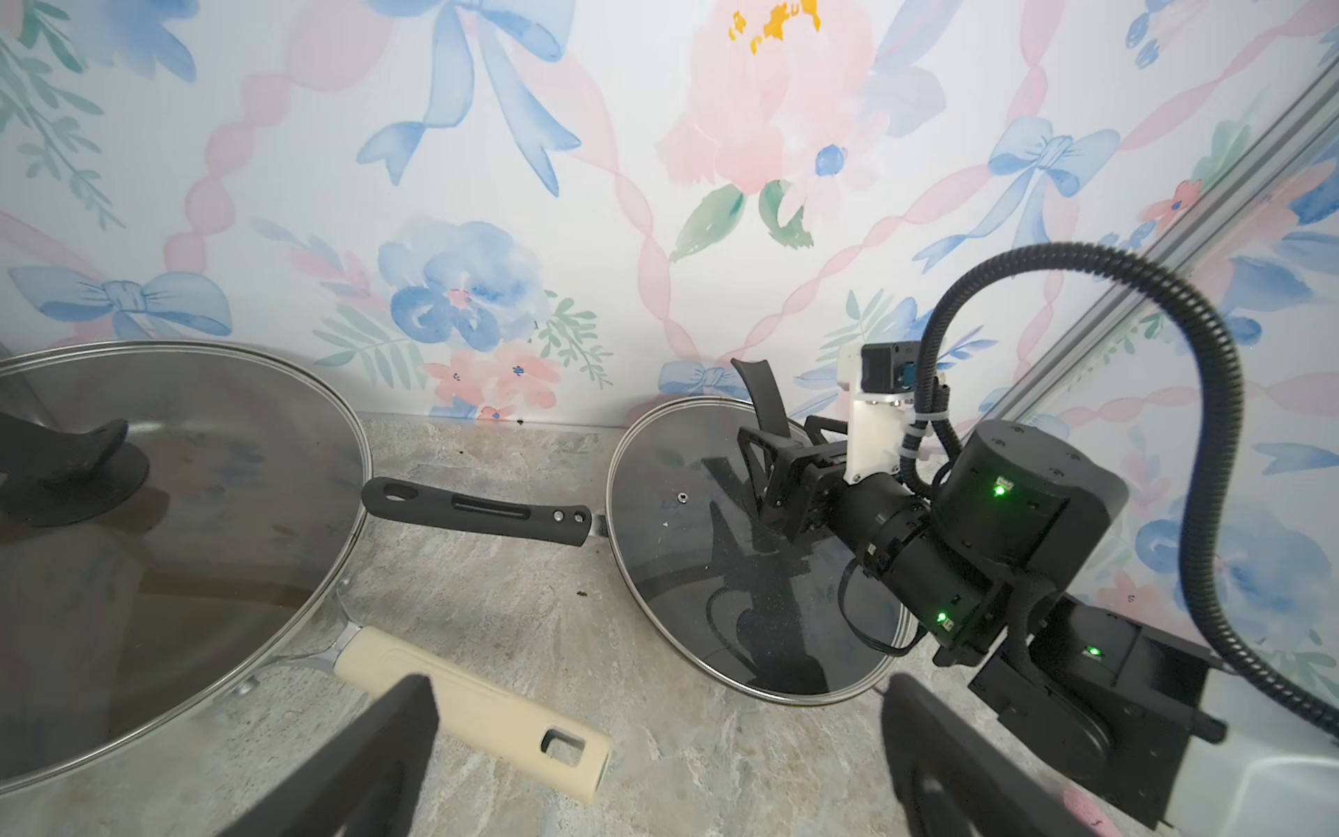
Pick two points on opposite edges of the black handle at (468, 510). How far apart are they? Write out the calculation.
True size ≈ 16.7 cm
Endpoints: (361, 495), (589, 528)
Apparent size = √((589 − 361)² + (528 − 495)²) = 230 px
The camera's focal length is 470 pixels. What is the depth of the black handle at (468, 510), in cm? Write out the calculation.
Depth = focal length × true size / apparent size = 470 × 16.7 / 230 = 34.1 cm
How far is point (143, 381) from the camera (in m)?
0.386
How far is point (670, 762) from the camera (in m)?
0.378
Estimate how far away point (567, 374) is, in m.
0.556
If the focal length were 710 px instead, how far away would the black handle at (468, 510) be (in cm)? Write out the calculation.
Depth = focal length × true size / apparent size = 710 × 16.7 / 230 = 51.6 cm
